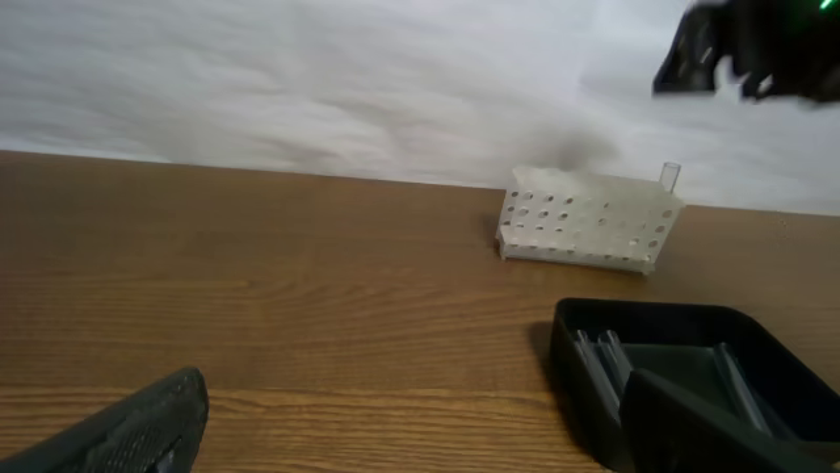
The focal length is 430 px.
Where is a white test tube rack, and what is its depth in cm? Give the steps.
Position in the image: (587, 220)
Edges: (499, 218), (676, 218)
Size in the image = 676 - 499 = 177 px
True size ≈ 20.0 cm
Depth = focal length * true size / size in the image = 430 * 20.0 / 177 = 48.6 cm
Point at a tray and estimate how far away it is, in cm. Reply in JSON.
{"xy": [778, 372], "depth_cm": 33.7}
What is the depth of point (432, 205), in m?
0.58
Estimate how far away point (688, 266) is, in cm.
52.2
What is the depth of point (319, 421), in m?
0.28
